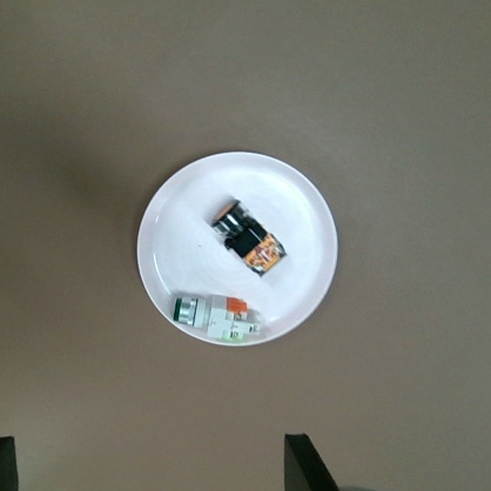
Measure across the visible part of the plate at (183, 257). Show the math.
Real size ≈ 18.3 cm
Edges: (138, 248), (336, 248)
Apparent size = 336 − 138 = 198 px
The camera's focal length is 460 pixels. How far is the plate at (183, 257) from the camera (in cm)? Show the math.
Distance = focal length × real size ÷ apparent size = 460 × 18.3 ÷ 198 = 42.5 cm
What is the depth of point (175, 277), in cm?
44.6
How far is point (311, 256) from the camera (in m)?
0.43
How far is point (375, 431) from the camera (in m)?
0.48
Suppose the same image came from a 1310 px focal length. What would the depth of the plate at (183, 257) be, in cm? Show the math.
Distance = focal length × real size ÷ apparent size = 1310 × 18.3 ÷ 198 = 121.1 cm
